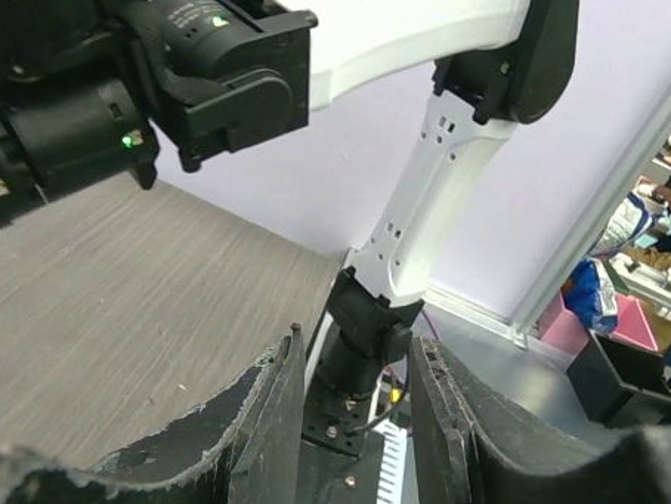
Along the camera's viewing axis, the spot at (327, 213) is 89 centimetres out.
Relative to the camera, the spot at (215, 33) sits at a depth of 26 centimetres.
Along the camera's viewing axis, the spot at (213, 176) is 89 centimetres out.
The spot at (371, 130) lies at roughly 82 centimetres from the camera.
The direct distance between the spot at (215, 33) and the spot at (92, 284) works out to 44 centimetres.
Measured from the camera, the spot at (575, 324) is 87 centimetres away.
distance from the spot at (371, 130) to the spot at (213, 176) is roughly 25 centimetres
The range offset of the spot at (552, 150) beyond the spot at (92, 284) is 16 centimetres.
